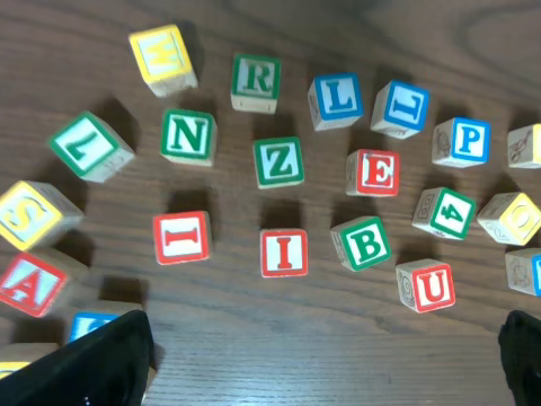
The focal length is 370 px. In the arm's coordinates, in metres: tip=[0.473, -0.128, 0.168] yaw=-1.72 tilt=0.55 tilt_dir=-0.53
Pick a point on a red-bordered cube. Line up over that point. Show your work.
Red-bordered cube: at (283, 243)
Where the gripper would land: (271, 267)
Gap right in the image ≈ 0.008 m
Gap up in the image ≈ 0.015 m
Image right, in the arm's axes = (cos(yaw), sin(yaw)) = (cos(-1.72), sin(-1.72)) = (-0.149, -0.989)
Image up, in the arm's axes = (-sin(yaw), cos(yaw)) = (0.989, -0.149)
Move = gap right × image right + gap up × image up = 0.008 × (-0.149, -0.989) + 0.015 × (0.989, -0.149) = (0.014, -0.010) m
Target = tip + move = (0.473, -0.128) + (0.014, -0.010) = (0.487, -0.138) m
Distance to move = √(0.014² + (-0.010)²) = 0.017 m
Already lined up (within 0.02 m)? 0.017 < 0.02, so yes
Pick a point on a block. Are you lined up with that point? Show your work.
Block: at (33, 214)
Where the gripper would land: (271, 267)
Gap right in the image ≈ -0.137 m
Gap up in the image ≈ 0.032 m
Image right, in the arm's axes = (cos(yaw), sin(yaw)) = (cos(-1.72), sin(-1.72)) = (-0.149, -0.989)
Image up, in the arm's axes = (-sin(yaw), cos(yaw)) = (0.989, -0.149)
Move = gap right × image right + gap up × image up = -0.137 × (-0.149, -0.989) + 0.032 × (0.989, -0.149) = (0.052, 0.131) m
Target = tip + move = (0.473, -0.128) + (0.052, 0.131) = (0.525, 0.003) m
Distance to move = √(0.052² + 0.131²) = 0.141 m
Lined up (within 0.02 m)? 0.141 ≥ 0.02, so no
